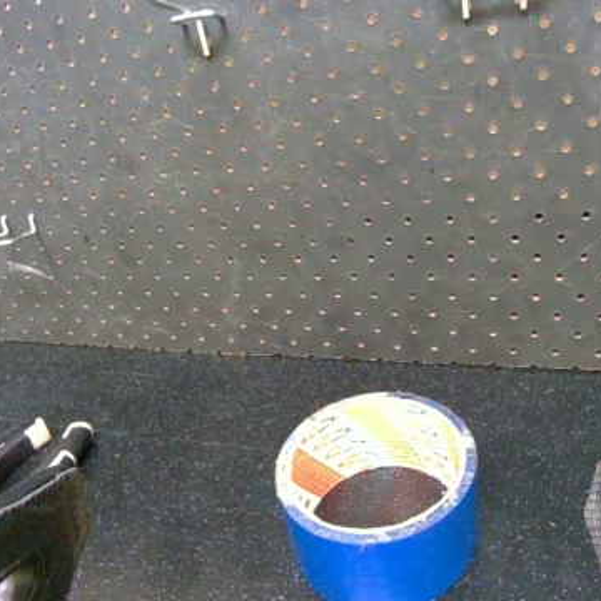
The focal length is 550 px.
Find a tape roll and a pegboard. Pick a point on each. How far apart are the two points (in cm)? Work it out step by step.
Tape roll: at (376, 473), depth ≈ 29.5 cm
Pegboard: at (550, 186), depth ≈ 30.6 cm
Offset across the image ≈ 18.6 cm
Depth offset = 30.6 - 29.5 = 1.1 cm
Total distance = √(offset across the image² + depth offset²) = √(18.6² + 1.1²) = 18.6 cm
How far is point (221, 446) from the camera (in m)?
0.327
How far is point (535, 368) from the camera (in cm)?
35.7
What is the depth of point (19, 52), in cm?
37.6
